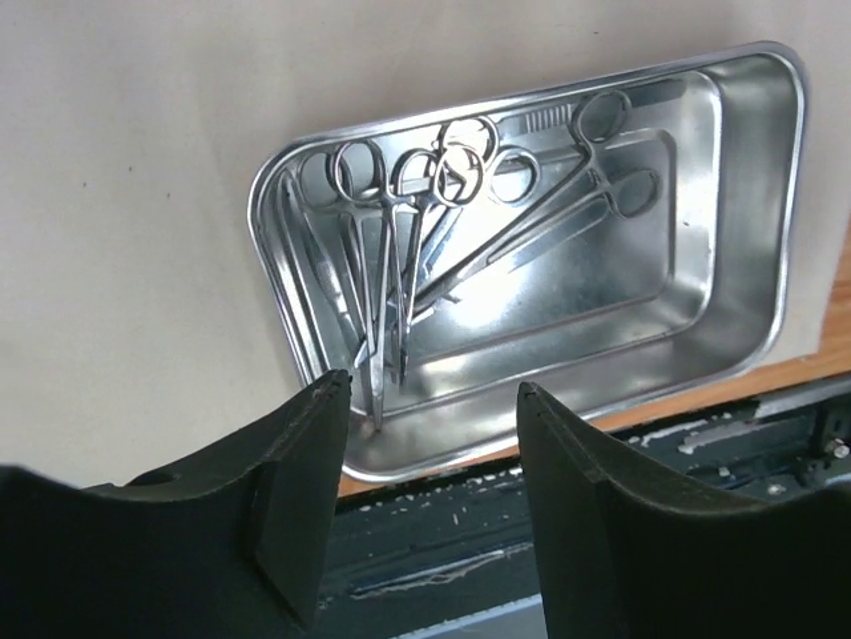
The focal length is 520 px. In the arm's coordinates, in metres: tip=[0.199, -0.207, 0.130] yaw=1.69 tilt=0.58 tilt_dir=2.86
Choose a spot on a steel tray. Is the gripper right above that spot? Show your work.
Steel tray: pixel (652, 305)
Going straight down, the gripper lands at: (379, 284)
Gap right in the picture ≈ 0.156 m
Gap up in the picture ≈ -0.021 m
Picture right, in the arm's axes = (cos(yaw), sin(yaw)) = (cos(1.69), sin(1.69)) = (-0.119, 0.993)
Picture up, in the arm's axes = (-sin(yaw), cos(yaw)) = (-0.993, -0.119)
Move = gap right · picture right + gap up · picture up = 0.156 · (-0.119, 0.993) + (-0.021) · (-0.993, -0.119) = (0.002, 0.157) m
Target = tip + move = (0.199, -0.207) + (0.002, 0.157) = (0.201, -0.050) m
Distance to move = √(0.002² + 0.157²) = 0.157 m
Lined up (within 0.02 m)? 0.157 ≥ 0.02, so no
